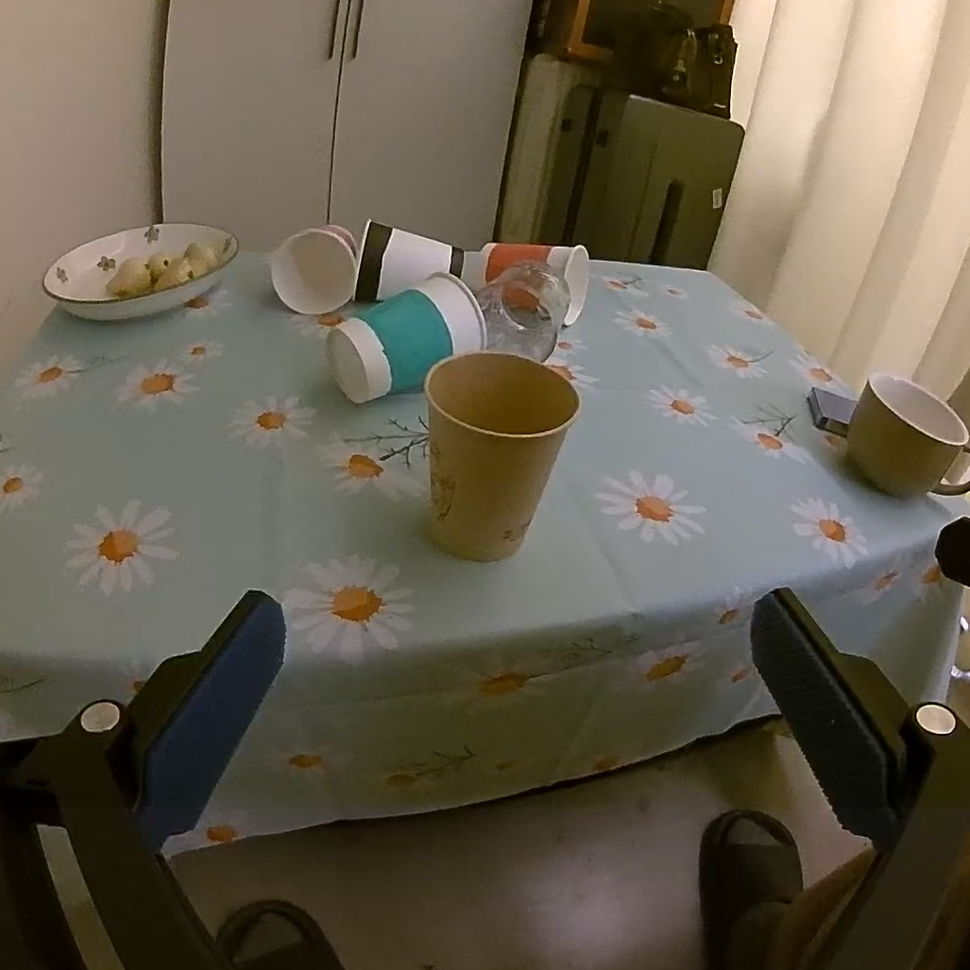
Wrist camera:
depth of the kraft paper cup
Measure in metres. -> 0.244m
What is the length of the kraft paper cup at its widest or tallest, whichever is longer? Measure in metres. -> 0.104m
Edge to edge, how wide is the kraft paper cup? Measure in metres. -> 0.059m
